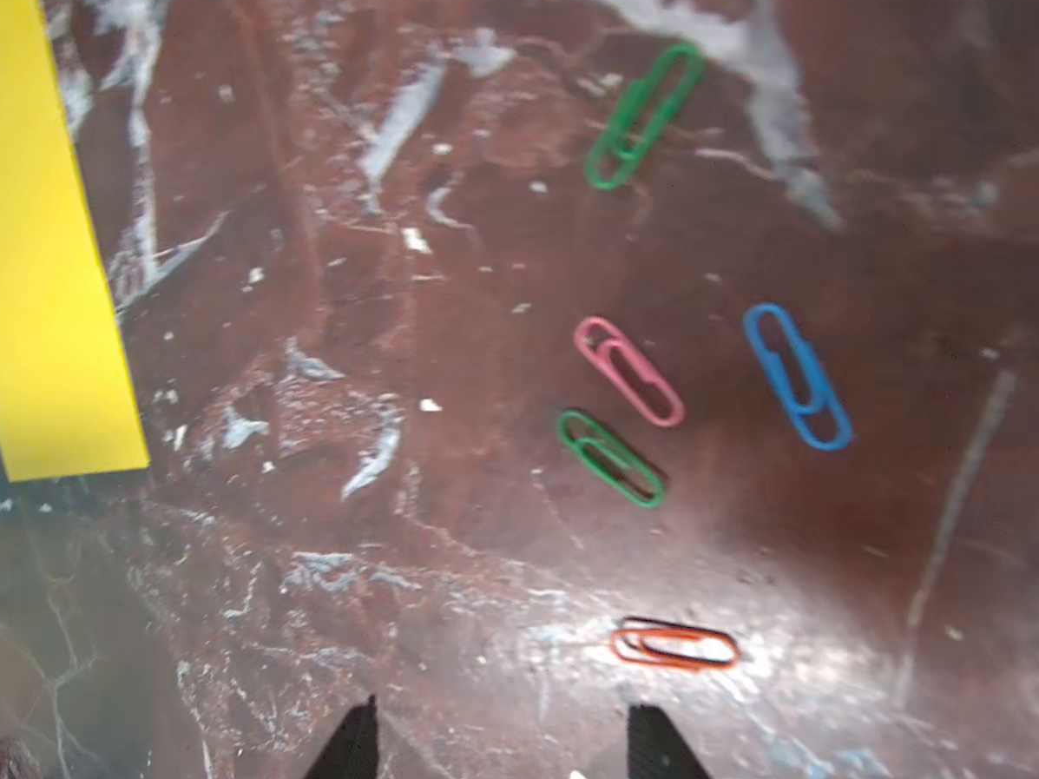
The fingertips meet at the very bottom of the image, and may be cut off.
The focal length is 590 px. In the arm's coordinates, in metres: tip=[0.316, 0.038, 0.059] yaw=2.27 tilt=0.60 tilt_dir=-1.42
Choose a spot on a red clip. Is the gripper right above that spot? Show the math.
Red clip: pixel (674, 643)
Where the gripper would land: (612, 601)
Offset right in the image ≈ 0.015 m
Offset up in the image ≈ -0.006 m
Image right, in the arm's axes = (cos(yaw), sin(yaw)) = (cos(2.27), sin(2.27)) = (-0.644, 0.765)
Image up, in the arm's axes = (-sin(yaw), cos(yaw)) = (-0.765, -0.644)
Move = offset right × image right + offset up × image up = 0.015 × (-0.644, 0.765) + (-0.006) × (-0.765, -0.644) = (-0.005, 0.015) m
Target = tip + move = (0.316, 0.038) + (-0.005, 0.015) = (0.311, 0.053) m
Distance to move = √((-0.005)² + 0.015²) = 0.016 m
Lined up (within 0.02 m)? 0.016 < 0.02, so yes
